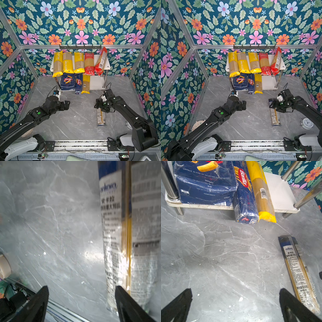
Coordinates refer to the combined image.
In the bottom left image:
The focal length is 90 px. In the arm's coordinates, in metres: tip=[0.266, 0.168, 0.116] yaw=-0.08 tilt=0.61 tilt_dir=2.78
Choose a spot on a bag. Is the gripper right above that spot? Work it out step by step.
Bag: at (132, 230)
Where the gripper would land: (105, 257)
Error right in the image ≈ 0.034 m
Error up in the image ≈ 0.051 m
Image right, in the arm's axes = (cos(yaw), sin(yaw)) = (cos(-0.08), sin(-0.08)) = (0.997, -0.080)
Image up, in the arm's axes = (-sin(yaw), cos(yaw)) = (0.080, 0.997)
Move = error right × image right + error up × image up = 0.034 × (0.997, -0.080) + 0.051 × (0.080, 0.997) = (0.038, 0.048) m
Goal = tip + move = (0.266, 0.168) + (0.038, 0.048) = (0.304, 0.216) m
Length of the move = √(0.038² + 0.048²) = 0.061 m
Lined up (within 0.02 m)? 0.061 ≥ 0.02, so no
